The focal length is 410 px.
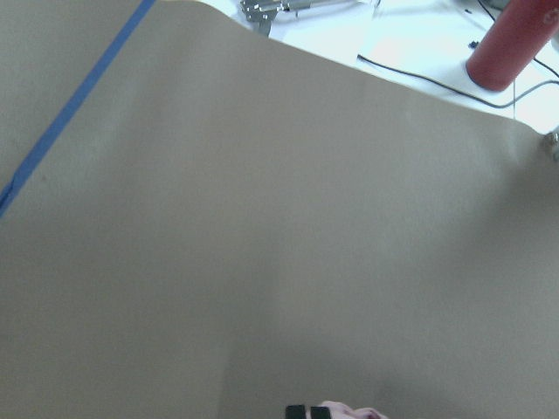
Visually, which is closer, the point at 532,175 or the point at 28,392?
the point at 28,392

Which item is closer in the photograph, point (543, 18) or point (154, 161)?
point (154, 161)

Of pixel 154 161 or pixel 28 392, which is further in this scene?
pixel 154 161

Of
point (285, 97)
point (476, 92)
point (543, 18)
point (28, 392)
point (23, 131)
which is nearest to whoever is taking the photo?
point (28, 392)

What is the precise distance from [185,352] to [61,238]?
0.104m

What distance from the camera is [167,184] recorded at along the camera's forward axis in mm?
278

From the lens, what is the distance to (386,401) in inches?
9.29

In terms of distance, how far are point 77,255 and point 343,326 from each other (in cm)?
16.9

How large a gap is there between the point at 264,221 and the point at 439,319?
0.132 meters

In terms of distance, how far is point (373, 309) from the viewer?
0.261 metres

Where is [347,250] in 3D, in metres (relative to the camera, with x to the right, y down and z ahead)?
(0.046, 0.026, 0.278)

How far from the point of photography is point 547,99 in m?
0.543

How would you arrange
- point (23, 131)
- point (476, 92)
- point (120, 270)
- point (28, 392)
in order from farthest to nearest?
point (476, 92)
point (23, 131)
point (120, 270)
point (28, 392)

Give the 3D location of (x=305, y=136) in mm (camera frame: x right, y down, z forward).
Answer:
(20, -59, 317)

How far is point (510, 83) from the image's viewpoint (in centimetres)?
52.7

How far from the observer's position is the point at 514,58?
490 millimetres

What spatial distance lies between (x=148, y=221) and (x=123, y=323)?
0.066 metres

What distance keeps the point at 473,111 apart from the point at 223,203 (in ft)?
0.792

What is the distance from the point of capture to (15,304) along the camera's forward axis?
0.228m

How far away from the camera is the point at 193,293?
247mm

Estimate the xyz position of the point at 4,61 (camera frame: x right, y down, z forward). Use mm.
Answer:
(-206, -113, 303)

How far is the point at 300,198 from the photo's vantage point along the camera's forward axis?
291mm

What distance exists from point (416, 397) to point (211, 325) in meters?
0.128
